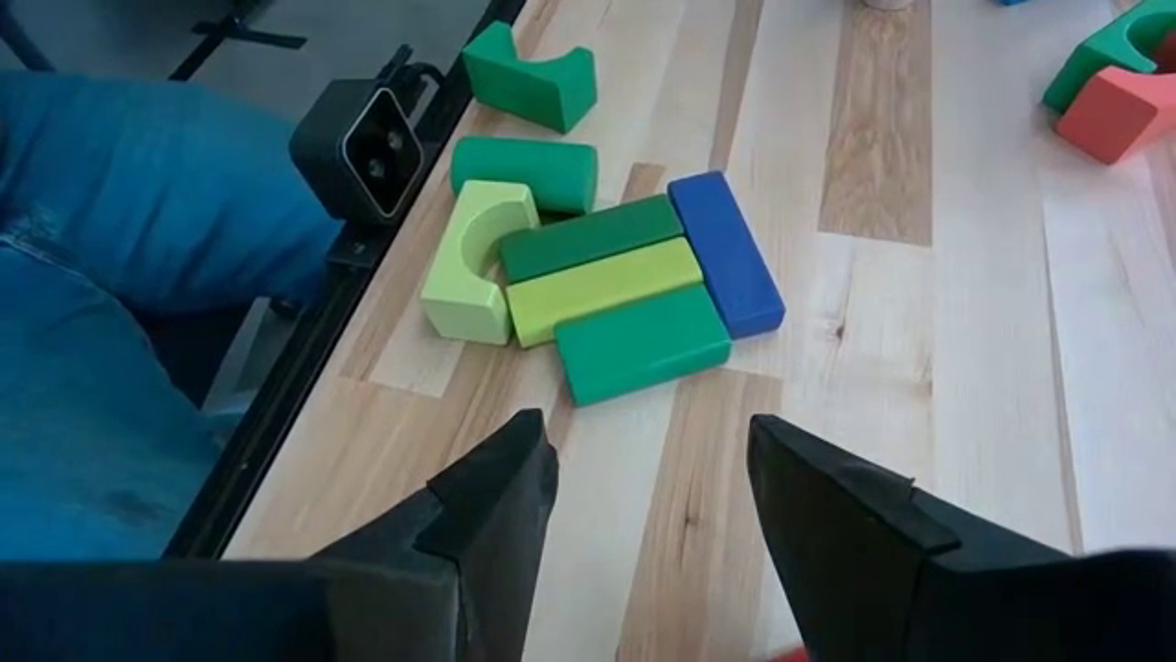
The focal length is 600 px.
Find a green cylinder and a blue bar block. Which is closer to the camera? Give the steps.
Green cylinder: pixel (554, 166), depth ≈ 25.3 cm
Blue bar block: pixel (741, 285), depth ≈ 22.8 cm
Compare the depths: 22.8 < 25.3
Closer: blue bar block
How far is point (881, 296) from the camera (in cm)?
23.6
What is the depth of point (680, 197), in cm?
25.2
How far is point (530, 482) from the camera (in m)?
0.085
